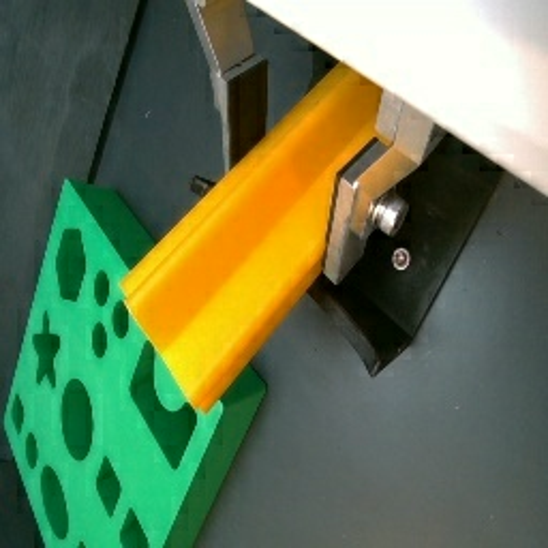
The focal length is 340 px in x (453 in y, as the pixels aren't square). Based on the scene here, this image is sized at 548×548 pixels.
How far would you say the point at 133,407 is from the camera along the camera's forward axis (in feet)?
0.80

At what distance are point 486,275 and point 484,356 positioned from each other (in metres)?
0.03

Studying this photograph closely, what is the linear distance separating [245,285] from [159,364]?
0.13 meters

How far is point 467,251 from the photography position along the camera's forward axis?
0.577ft

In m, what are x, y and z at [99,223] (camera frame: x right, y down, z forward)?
(-0.140, -0.033, 0.277)

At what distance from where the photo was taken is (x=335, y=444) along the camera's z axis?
0.702 feet

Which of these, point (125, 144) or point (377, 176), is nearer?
point (377, 176)

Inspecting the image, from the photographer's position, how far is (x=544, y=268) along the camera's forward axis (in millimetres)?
159

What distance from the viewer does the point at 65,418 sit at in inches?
11.94

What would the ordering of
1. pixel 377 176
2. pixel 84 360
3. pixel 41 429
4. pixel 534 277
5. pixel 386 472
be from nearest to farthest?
pixel 377 176, pixel 534 277, pixel 386 472, pixel 84 360, pixel 41 429

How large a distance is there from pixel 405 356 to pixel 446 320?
0.03 m

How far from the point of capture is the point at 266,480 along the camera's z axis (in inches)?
9.48

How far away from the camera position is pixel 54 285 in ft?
1.02

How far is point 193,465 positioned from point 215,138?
185mm

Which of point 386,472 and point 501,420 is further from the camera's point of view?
point 386,472

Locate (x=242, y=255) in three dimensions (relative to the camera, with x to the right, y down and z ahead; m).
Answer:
(-0.010, -0.006, 0.134)

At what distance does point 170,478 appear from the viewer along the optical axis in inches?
8.80

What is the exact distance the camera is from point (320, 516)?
0.22 meters

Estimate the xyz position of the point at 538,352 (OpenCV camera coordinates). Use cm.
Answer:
(13.0, 2.7, 16.0)

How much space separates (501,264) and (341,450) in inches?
4.78

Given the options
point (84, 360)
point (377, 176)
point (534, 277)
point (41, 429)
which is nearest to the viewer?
point (377, 176)

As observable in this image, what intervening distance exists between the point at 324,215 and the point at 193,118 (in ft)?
0.62

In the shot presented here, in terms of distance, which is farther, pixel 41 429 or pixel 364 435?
pixel 41 429
